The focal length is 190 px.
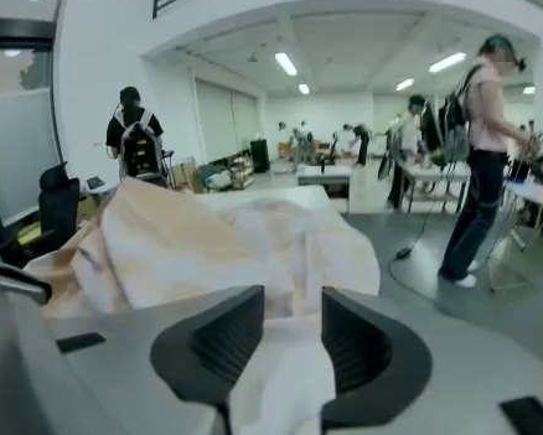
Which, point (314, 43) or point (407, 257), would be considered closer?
point (407, 257)

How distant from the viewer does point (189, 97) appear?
2883 millimetres

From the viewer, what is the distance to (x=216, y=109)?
388.0cm

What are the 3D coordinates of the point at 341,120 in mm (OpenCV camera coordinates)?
(2010, -2808, 4740)

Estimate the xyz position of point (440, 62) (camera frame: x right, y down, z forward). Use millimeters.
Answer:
(3013, -2754, 1860)

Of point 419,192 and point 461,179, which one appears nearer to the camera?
point 461,179

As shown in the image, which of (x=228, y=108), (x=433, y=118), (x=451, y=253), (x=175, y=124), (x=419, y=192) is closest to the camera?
(x=433, y=118)

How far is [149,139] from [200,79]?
9.493ft

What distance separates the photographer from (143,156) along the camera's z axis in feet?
4.598

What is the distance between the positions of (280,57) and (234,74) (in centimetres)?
201.7

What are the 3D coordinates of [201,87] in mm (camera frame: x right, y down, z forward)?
(-1539, -2661, 3286)

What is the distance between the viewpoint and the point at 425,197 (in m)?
1.802

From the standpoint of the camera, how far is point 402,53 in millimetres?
2195

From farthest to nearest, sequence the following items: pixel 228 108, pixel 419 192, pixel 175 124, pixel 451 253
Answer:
pixel 228 108, pixel 175 124, pixel 419 192, pixel 451 253

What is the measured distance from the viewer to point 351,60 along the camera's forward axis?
9.608 feet

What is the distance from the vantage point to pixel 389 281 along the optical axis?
1.098 meters

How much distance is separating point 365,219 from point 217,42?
3454 millimetres

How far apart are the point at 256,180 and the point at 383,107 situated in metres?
4.330

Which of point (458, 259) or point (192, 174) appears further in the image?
point (192, 174)

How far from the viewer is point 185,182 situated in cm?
227.5

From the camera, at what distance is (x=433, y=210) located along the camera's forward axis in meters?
1.865

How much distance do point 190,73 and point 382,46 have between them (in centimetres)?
356.4

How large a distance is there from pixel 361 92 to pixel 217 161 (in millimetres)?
4491
